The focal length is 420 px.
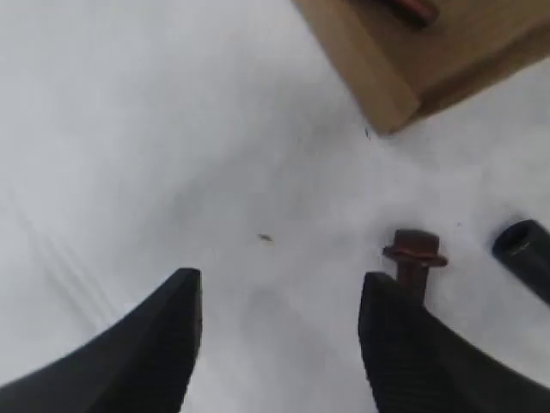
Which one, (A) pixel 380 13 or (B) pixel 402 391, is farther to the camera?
(A) pixel 380 13

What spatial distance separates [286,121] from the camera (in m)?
0.16

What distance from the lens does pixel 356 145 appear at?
15.9cm

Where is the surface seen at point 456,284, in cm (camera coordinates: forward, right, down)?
(15.7, 6.6, 3.5)

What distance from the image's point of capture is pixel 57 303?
0.526 ft

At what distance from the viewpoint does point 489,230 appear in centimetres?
15.7

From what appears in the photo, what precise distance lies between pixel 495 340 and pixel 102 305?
145 millimetres

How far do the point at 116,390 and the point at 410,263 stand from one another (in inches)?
4.27

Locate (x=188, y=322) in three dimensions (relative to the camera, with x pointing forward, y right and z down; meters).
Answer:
(0.104, -0.021, 0.033)

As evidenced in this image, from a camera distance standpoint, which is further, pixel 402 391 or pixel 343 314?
pixel 343 314

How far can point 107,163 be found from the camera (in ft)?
0.53

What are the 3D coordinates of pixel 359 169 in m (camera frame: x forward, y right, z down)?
(0.159, 0.031, -0.007)

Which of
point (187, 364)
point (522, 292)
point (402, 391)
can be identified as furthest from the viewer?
point (522, 292)

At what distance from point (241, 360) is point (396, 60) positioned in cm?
12.5

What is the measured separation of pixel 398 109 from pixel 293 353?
95 millimetres

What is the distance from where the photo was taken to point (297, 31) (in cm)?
16.1

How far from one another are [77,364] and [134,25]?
13.2cm

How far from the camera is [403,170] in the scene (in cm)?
15.9

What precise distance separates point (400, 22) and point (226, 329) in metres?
0.13

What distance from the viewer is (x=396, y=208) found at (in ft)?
0.52

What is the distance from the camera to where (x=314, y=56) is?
0.16 m

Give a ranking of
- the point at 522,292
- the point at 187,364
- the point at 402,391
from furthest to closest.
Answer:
the point at 522,292, the point at 187,364, the point at 402,391

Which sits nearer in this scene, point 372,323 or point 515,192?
point 372,323
